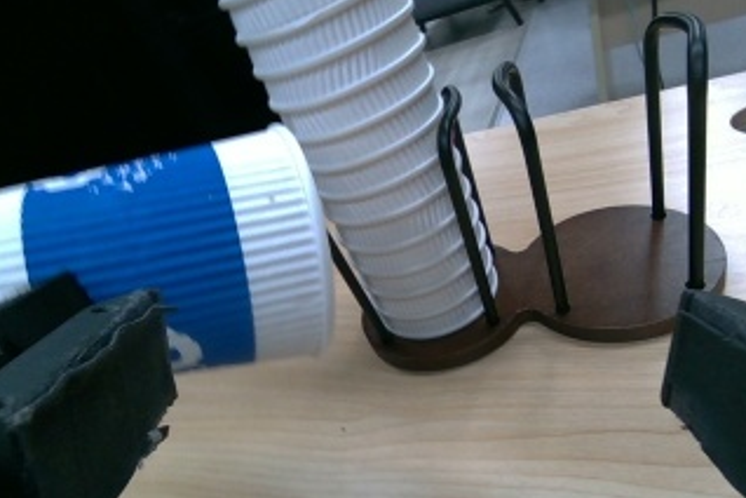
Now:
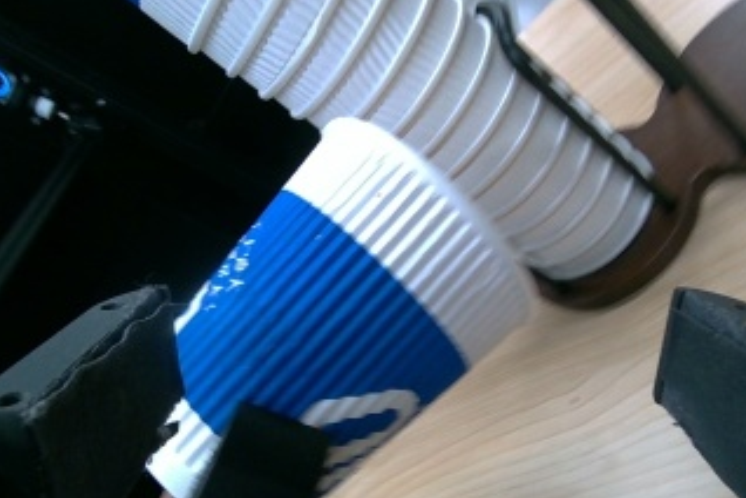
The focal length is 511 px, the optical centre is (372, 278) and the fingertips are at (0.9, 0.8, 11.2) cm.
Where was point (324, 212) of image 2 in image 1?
[226, 183]
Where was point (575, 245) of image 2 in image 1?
[411, 310]
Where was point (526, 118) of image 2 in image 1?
[427, 192]
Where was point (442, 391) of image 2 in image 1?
[230, 363]
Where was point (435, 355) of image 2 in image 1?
[235, 333]
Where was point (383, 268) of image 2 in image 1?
[239, 249]
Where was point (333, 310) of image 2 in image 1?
[184, 254]
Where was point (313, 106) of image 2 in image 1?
[271, 75]
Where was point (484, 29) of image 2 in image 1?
[438, 104]
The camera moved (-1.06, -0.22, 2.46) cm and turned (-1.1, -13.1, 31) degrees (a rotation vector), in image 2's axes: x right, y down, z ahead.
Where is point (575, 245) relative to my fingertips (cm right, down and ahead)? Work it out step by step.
Same point in image 1: (411, 310)
Lens distortion: small
Without the rotation = (411, 310) rotated by (1.1, 13.1, -31) degrees = (536, 244)
Shift in x = 536 - 575 = -39 px
Pixels from centre = 536 - 372 = 164 px
Depth = (focal length * move right - pixels from centre * move ahead) / shift = (511 * (-1.06) - 164 * 2.46) / (-39) = (-541.66 - 403.44) / (-39) = -945.1 / (-39) = 24.2 cm
Right of the camera = (x - centre x) * depth / focal length = (575 - 372) * 24.2 / 511 = 9.6 cm
Down from the camera = (y - centre y) * depth / focal length = (245 - 278) * 24.2 / 511 = -1.6 cm
Offset = (right, down, depth) - fingertips = (9.6, -1.6, 24.2) - (0.9, 0.8, 11.2) = (8.7, -2.4, 13.0) cm
Would closing now pinch that exact spot? no
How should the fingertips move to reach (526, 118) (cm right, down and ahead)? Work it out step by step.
Same point in image 1: (427, 192)
Lens distortion: small
Without the rotation = (427, 192) rotated by (1.1, 13.1, -31) degrees = (486, 130)
Shift in x = 486 - 526 = -40 px
Pixels from centre = 486 - 372 = 114 px
Depth = (focal length * move right - pixels from centre * move ahead) / shift = (511 * (-1.06) - 114 * 2.46) / (-40) = (-541.66 - 280.44) / (-40) = -822.1 / (-40) = 20.6 cm
Right of the camera = (x - centre x) * depth / focal length = (526 - 372) * 20.6 / 511 = 6.2 cm
Down from the camera = (y - centre y) * depth / focal length = (118 - 278) * 20.6 / 511 = -6.5 cm
Offset = (right, down, depth) - fingertips = (6.2, -6.5, 20.6) - (0.9, 0.8, 11.2) = (5.3, -7.3, 9.4) cm
Would closing now pinch that exact spot? no
